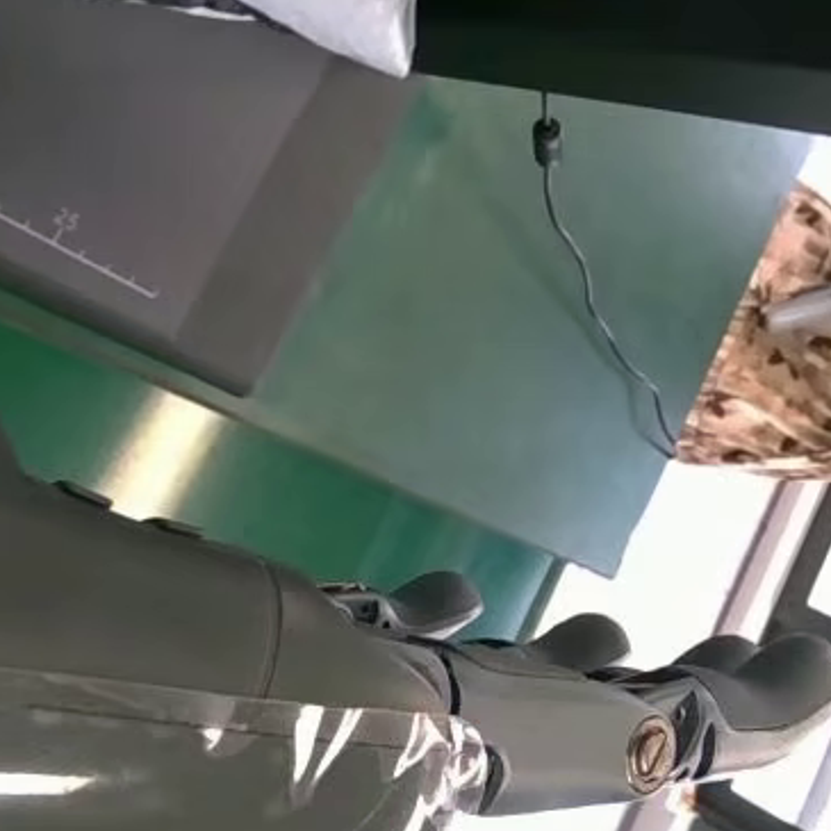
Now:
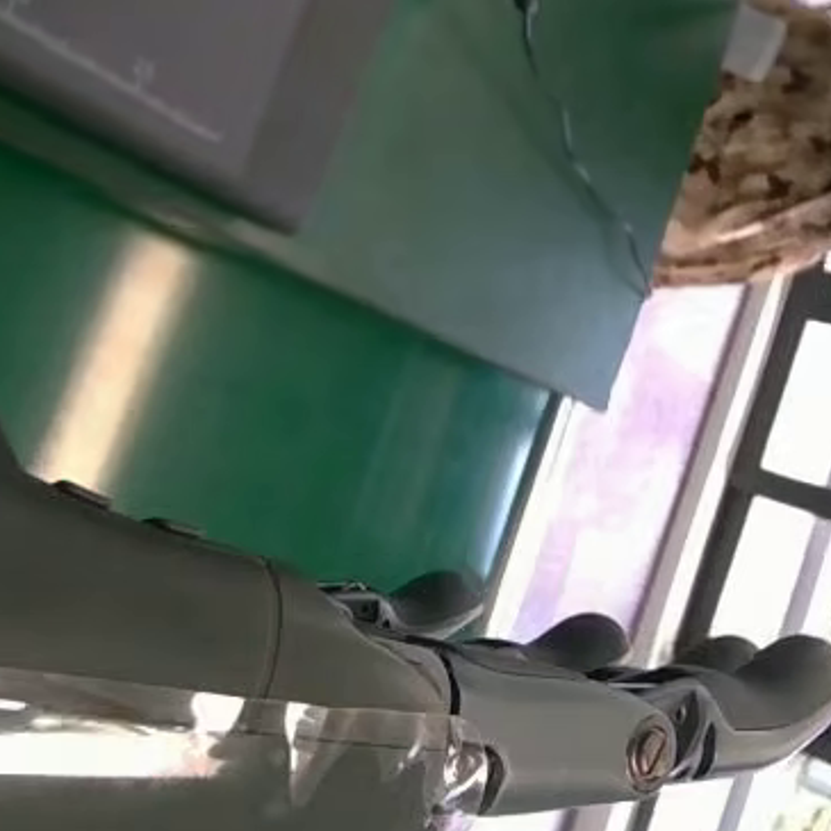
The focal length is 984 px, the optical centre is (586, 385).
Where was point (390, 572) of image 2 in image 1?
hidden
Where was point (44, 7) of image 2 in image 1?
out of view
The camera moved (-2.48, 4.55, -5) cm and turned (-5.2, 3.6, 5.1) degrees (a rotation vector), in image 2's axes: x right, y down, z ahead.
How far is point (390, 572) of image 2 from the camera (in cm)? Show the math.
Same point in image 1: hidden, so can't triangulate
Depth by eye ≈ 58.5 cm
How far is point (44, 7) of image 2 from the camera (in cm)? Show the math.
Same point in image 1: out of view, so can't triangulate
Depth by eye ≈ 27.8 cm
